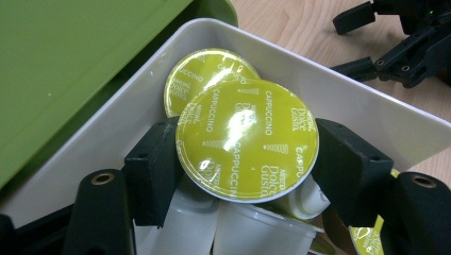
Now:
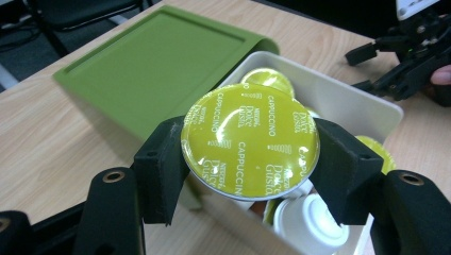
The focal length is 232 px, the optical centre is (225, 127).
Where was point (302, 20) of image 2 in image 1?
out of view
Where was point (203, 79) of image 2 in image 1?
[71, 84]
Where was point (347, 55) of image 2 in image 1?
[335, 20]
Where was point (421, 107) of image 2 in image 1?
[429, 90]
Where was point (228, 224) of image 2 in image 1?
out of view
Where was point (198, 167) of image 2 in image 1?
moved
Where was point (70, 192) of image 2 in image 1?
out of view
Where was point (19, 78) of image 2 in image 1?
out of view
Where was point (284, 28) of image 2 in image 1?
out of view
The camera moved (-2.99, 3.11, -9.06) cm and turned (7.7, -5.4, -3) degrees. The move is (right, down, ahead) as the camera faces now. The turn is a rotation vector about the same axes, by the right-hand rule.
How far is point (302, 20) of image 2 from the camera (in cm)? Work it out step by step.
Match in image 1: out of view, so can't triangulate
Depth: about 45.3 cm
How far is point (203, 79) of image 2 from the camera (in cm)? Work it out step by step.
Match in image 1: (71, 84)
Lens distortion: small
Corrected for the turn = (71, 84) rotated by (-7.7, 5.4, 3) degrees = (104, 110)
Shift in x = 104 - 203 = -99 px
Pixels from centre = 104 - 225 = -121 px
Depth = (focal length * move right - pixels from centre * move ahead) / shift = (232 * (-2.99) - (-121) * (-9.06)) / (-99) = (-693.68 - 1096.26) / (-99) = -1789.94 / (-99) = 18.1 cm
